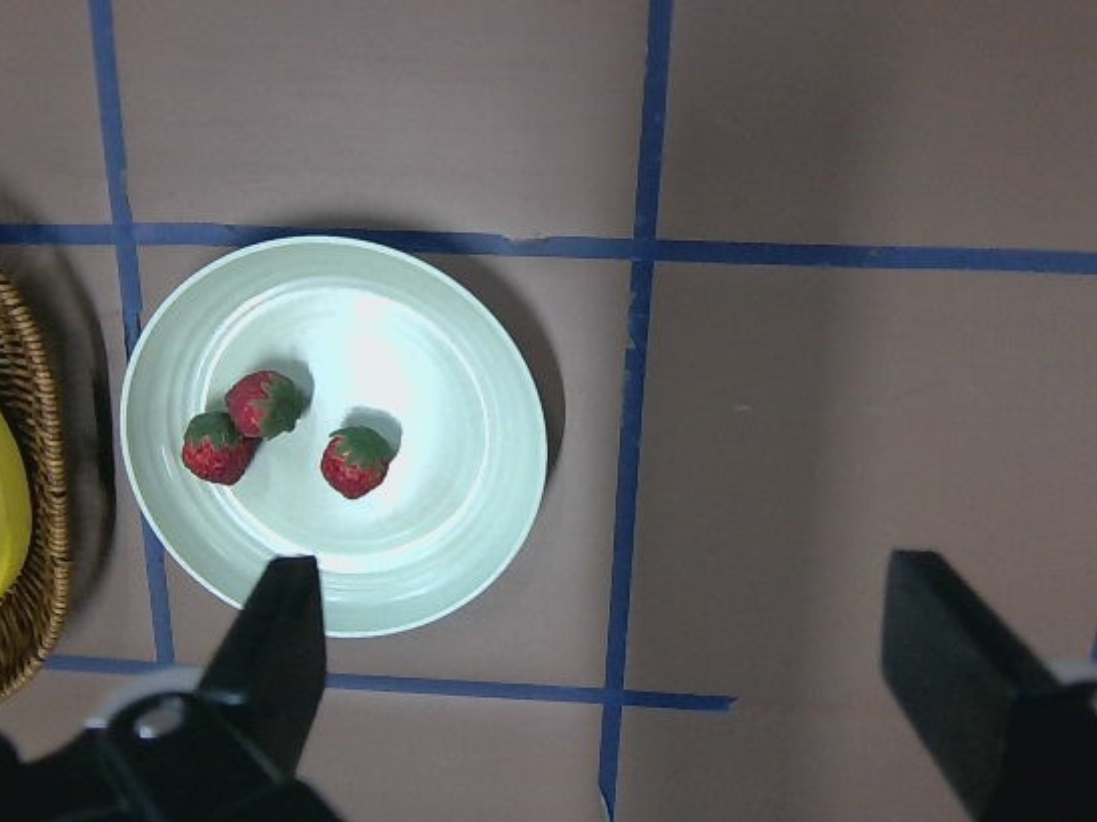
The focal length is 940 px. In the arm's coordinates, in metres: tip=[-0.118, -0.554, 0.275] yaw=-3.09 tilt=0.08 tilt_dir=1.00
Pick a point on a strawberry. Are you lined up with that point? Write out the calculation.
Strawberry: at (359, 454)
Spot straight below the gripper: (600, 274)
Offset right in the image ~ -0.107 m
Offset up in the image ~ -0.076 m
Image right, in the arm's axes = (cos(yaw), sin(yaw)) = (cos(-3.09), sin(-3.09)) = (-0.999, -0.052)
Image up, in the arm's axes = (-sin(yaw), cos(yaw)) = (0.052, -0.999)
Move = offset right * image right + offset up * image up = -0.107 * (-0.999, -0.052) + (-0.076) * (0.052, -0.999) = (0.103, 0.081) m
New position = tip + move = (-0.118, -0.554) + (0.103, 0.081) = (-0.015, -0.473) m
Length of the move = sqrt(0.103**2 + 0.081**2) = 0.131 m
Lined up (within 0.02 m)? 0.131 >= 0.02, so no
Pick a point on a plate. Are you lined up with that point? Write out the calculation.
Plate: at (394, 351)
Spot straight below the gripper: (600, 274)
Offset right in the image ~ -0.095 m
Offset up in the image ~ -0.034 m
Image right, in the arm's axes = (cos(yaw), sin(yaw)) = (cos(-3.09), sin(-3.09)) = (-0.999, -0.052)
Image up, in the arm's axes = (-sin(yaw), cos(yaw)) = (0.052, -0.999)
Move = offset right * image right + offset up * image up = -0.095 * (-0.999, -0.052) + (-0.034) * (0.052, -0.999) = (0.093, 0.039) m
New position = tip + move = (-0.118, -0.554) + (0.093, 0.039) = (-0.025, -0.515) m
Length of the move = sqrt(0.093**2 + 0.039**2) = 0.101 m
Lined up (within 0.02 m)? 0.101 >= 0.02, so no
